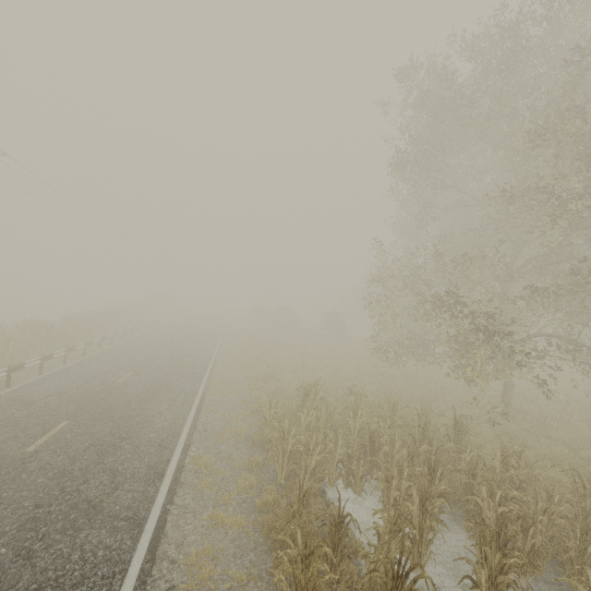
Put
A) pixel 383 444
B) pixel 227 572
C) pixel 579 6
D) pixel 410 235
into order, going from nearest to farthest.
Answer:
pixel 227 572, pixel 383 444, pixel 579 6, pixel 410 235

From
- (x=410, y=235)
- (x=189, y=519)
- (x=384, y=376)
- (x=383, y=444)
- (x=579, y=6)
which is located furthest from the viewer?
(x=410, y=235)

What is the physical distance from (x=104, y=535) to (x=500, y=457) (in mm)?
8825

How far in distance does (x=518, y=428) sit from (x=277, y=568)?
474 inches

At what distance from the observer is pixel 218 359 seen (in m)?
20.3

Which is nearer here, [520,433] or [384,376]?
[520,433]

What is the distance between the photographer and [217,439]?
31.4ft

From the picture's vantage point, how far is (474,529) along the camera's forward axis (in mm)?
6355

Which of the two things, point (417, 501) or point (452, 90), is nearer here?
point (417, 501)

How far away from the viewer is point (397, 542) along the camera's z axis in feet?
16.9

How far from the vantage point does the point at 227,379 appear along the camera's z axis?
16.2 metres

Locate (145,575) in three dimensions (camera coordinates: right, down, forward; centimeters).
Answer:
(-244, 455, 480)

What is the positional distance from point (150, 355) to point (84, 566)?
1510cm

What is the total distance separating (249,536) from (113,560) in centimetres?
236

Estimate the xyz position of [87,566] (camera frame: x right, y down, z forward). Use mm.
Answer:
(-3345, 4353, 4746)

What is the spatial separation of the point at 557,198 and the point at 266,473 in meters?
12.1

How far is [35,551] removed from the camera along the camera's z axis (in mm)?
4879

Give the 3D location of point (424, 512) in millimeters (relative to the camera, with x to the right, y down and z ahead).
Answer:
(2493, 4191, 5719)

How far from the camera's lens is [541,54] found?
36.5 feet

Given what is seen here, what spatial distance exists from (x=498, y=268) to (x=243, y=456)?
17831 millimetres

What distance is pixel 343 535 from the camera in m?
4.98

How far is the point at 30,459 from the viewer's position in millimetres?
7234

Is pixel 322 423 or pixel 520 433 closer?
pixel 322 423
